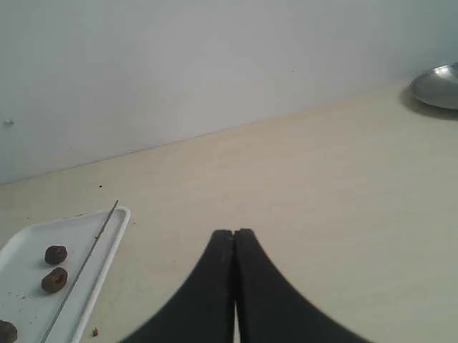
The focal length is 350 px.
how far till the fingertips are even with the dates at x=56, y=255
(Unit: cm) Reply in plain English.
The axial distance from the jaws to the dates at x=56, y=255 is 27.7 cm.
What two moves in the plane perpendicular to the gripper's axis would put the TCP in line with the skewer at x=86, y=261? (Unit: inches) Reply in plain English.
Aligning the claw with the skewer at x=86, y=261 in the tool frame takes 6.9 in to the left and 8.0 in down.
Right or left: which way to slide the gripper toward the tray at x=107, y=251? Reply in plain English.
With respect to the fingers, the tray at x=107, y=251 is located on the left.
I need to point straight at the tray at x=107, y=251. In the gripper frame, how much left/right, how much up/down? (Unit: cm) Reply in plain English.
The sideways and vertical offset from the gripper's axis to the tray at x=107, y=251 is 15.0 cm to the left and 19.6 cm down.
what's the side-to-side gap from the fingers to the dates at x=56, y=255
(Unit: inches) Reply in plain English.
To line the gripper up with the dates at x=56, y=255, it needs to move 8.4 in to the left.
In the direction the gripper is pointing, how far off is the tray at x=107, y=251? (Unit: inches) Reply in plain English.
Counting only the direction the gripper points, the tray at x=107, y=251 is ahead of the jaw tips by 11.1 in.
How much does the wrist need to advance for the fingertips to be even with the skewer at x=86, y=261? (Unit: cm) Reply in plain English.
The forward distance from the fingertips along the approach axis to the skewer at x=86, y=261 is 27.2 cm.
